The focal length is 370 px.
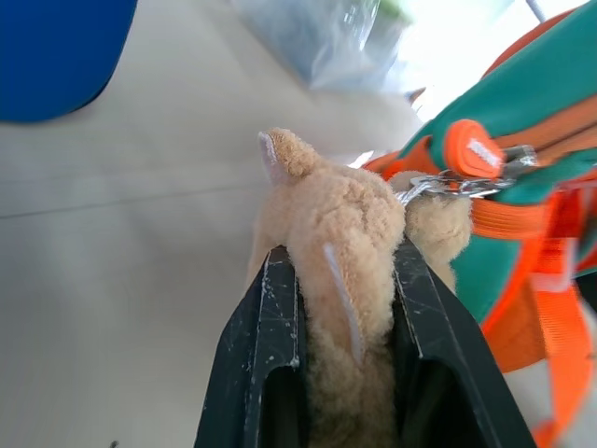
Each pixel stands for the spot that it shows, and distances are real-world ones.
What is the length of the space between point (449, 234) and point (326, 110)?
40.0 centimetres

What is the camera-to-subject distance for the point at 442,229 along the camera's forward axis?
9.3 cm

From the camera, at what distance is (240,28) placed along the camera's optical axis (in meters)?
0.483

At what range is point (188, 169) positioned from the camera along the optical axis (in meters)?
0.262

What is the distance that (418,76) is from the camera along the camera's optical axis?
604 millimetres

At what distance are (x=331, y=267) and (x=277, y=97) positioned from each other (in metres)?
0.382

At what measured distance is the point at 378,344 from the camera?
6.2cm

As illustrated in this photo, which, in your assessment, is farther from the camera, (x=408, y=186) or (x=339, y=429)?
(x=408, y=186)

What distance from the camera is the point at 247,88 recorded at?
389 mm

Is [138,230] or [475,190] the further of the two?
[138,230]

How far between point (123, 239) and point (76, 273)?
3.2 cm

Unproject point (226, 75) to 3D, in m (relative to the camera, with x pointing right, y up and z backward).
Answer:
(-0.076, 0.157, -0.382)

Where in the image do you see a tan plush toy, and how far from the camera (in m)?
(340, 243), 0.067 m

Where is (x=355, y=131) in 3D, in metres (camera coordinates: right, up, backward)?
(0.074, 0.122, -0.476)

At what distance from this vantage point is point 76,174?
0.209 metres

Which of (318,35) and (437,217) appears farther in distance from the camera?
(318,35)

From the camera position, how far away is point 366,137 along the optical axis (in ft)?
1.582

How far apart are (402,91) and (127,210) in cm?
53.6
